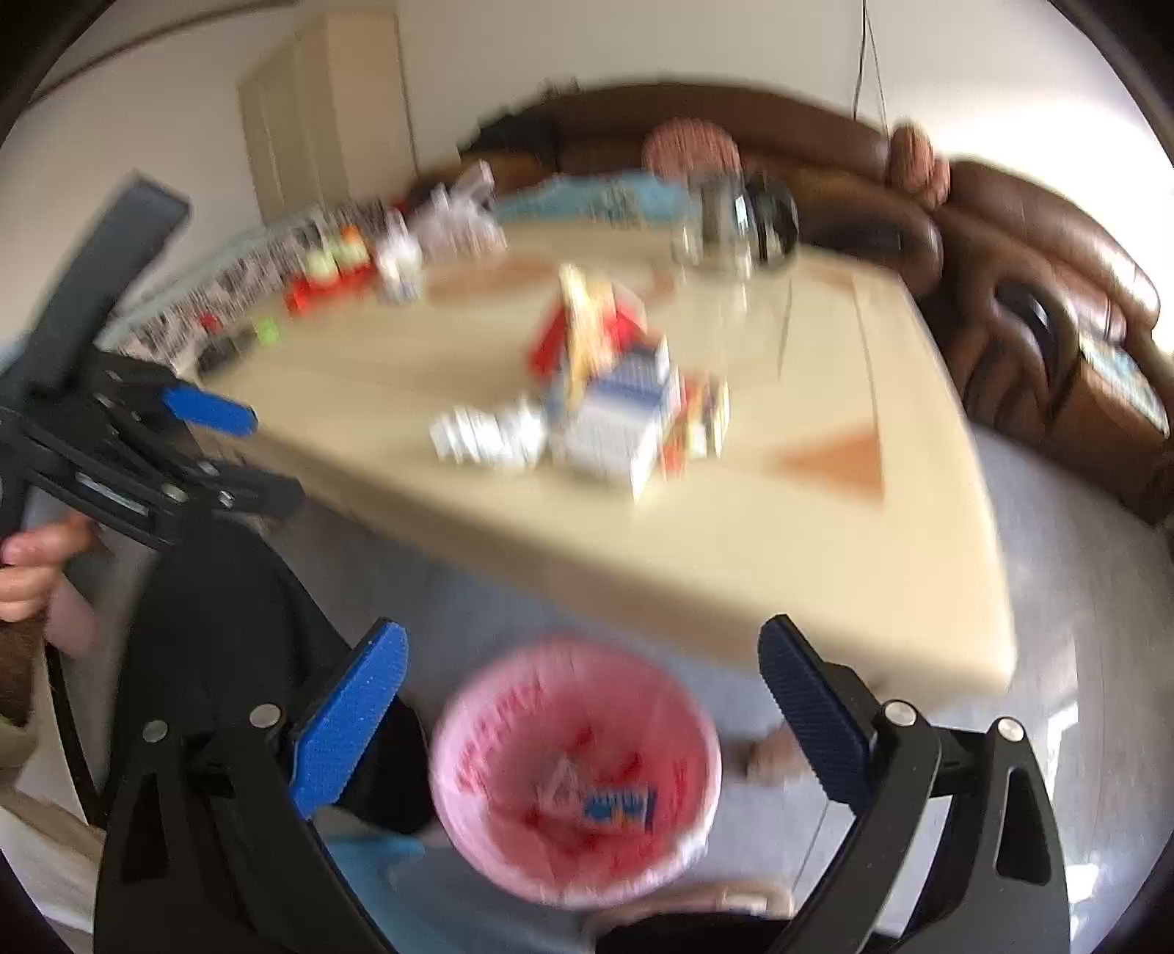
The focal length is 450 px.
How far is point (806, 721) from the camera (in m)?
0.083
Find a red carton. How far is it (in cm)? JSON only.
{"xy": [626, 328], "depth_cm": 31.9}
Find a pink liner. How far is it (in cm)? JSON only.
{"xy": [514, 705], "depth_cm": 44.6}
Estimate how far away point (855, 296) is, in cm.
54.4
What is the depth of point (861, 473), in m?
0.292
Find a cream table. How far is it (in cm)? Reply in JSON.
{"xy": [844, 558], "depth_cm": 24.4}
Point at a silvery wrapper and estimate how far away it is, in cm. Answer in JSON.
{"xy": [485, 437], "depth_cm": 29.2}
